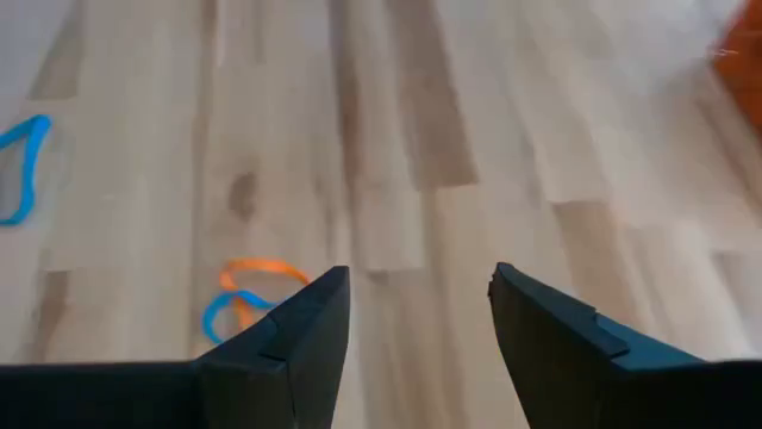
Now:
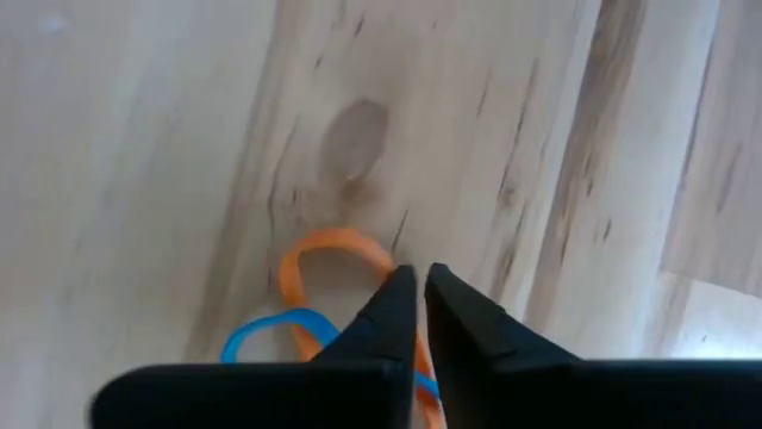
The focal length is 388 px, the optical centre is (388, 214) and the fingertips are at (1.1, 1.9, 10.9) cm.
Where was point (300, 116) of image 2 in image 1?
[213, 197]
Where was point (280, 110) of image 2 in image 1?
[204, 195]
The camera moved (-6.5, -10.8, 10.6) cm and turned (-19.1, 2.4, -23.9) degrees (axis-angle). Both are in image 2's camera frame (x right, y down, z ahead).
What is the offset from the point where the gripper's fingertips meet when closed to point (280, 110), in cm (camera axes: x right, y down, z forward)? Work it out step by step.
In image 1: (204, 195)
Lens distortion: small
With the camera's turn undone = (204, 195) rotated by (19.1, -2.4, 23.9) degrees = (218, -30)
Shift in y = -30 - 110 = -140 px
Pixels from centre = -30 - 214 = -244 px
Depth = (focal length * move down - pixels from centre * move ahead) / shift = (388 * (-10.8) - (-244) * 10.6) / (-140) = (-4190.4 - (-2586.4)) / (-140) = -1604 / (-140) = 11.5 cm
Right of the camera = (x - centre x) * depth / focal length = (280 - 388) * 11.5 / 388 = -3.2 cm
Down from the camera = (y - centre y) * depth / focal length = (110 - 214) * 11.5 / 388 = -3.1 cm
Offset = (right, down, depth) - fingertips = (-3.2, -3.1, 11.5) - (1.1, 1.9, 10.9) = (-4.3, -5.0, 0.6) cm
Between the fingers? no
